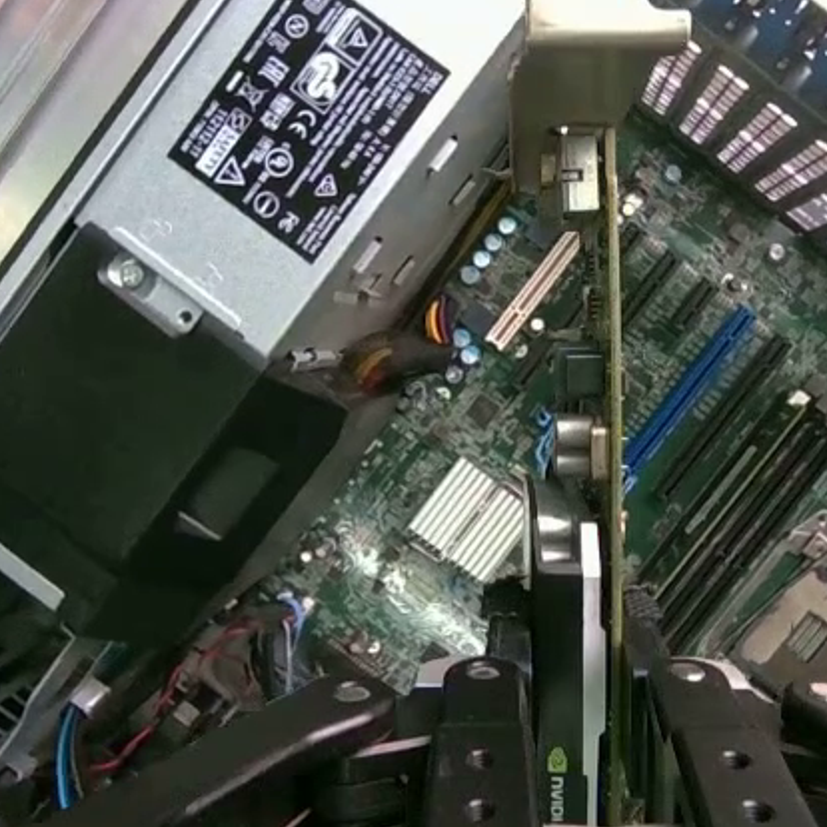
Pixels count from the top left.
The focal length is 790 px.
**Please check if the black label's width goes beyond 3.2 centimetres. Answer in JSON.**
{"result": true}

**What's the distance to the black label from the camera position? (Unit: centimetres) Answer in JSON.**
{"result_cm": 21.3}

